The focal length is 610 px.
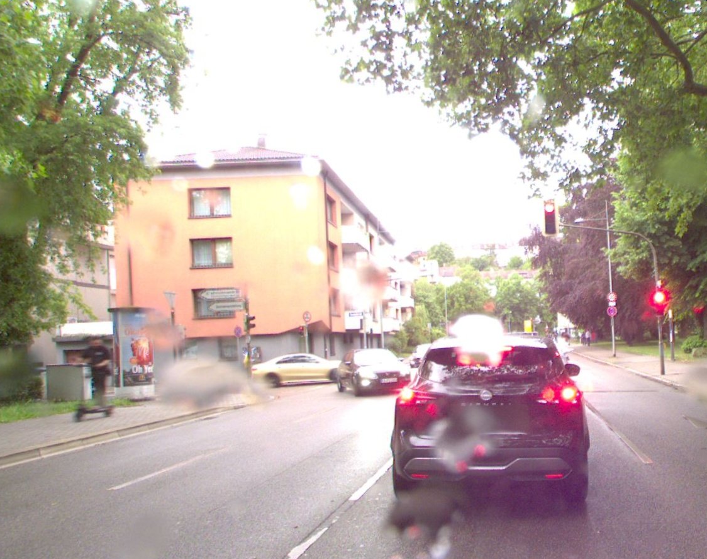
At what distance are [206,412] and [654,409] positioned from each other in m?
11.2

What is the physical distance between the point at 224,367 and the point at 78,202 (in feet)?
63.9

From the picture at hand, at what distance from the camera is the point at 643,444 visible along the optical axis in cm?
780

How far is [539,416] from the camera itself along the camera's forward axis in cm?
500

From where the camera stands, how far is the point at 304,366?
27736mm

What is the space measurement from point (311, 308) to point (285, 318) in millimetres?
1537

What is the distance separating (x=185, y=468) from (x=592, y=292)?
4391cm

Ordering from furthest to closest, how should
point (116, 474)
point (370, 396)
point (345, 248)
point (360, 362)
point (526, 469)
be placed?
point (345, 248), point (360, 362), point (370, 396), point (116, 474), point (526, 469)

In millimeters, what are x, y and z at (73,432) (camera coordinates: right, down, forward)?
(-5276, 3034, 13545)

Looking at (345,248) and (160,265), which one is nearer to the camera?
(160,265)

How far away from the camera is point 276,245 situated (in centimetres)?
3633

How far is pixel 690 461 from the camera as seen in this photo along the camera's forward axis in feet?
21.4

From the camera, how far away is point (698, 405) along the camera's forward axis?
479 inches

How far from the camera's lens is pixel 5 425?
602 inches

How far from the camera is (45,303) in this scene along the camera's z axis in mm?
19291

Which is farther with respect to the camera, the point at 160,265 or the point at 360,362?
the point at 160,265

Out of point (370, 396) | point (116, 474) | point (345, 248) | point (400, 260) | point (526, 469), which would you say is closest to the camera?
point (526, 469)

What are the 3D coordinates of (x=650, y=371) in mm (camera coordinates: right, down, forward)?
(11922, 3615, 22547)

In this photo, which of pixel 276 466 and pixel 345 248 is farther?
pixel 345 248

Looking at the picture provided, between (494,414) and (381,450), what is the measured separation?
13.1 ft

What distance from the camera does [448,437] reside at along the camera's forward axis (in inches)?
199

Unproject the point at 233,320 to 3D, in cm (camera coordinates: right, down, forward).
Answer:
(-625, 237, 3655)

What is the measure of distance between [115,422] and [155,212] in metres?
24.6
